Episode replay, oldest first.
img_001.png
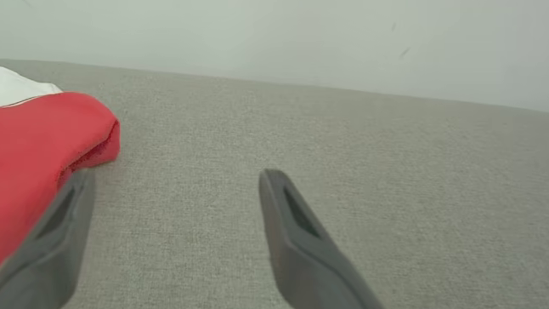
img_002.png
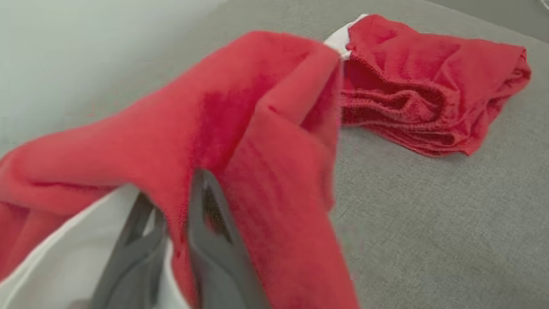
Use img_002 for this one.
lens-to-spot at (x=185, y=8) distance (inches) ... 25.7
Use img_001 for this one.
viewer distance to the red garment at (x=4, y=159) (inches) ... 8.7
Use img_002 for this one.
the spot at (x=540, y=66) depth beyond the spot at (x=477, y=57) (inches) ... 3.8
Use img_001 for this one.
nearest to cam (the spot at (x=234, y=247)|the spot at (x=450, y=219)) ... spot at (x=234, y=247)
